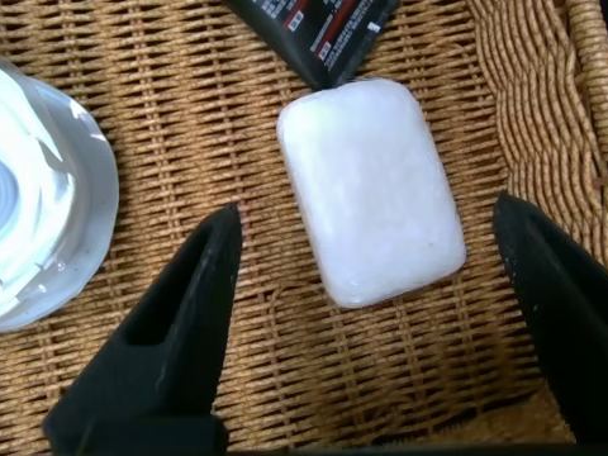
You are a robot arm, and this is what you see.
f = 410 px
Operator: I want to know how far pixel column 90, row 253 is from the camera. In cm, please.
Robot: 16.4 cm.
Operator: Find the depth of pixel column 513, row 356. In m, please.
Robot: 0.181 m.
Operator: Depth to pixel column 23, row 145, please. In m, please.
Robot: 0.151 m.
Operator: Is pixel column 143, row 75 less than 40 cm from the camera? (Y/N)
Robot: Y.
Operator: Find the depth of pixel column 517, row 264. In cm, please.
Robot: 9.9 cm.
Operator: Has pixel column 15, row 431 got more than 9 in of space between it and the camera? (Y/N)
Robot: N.
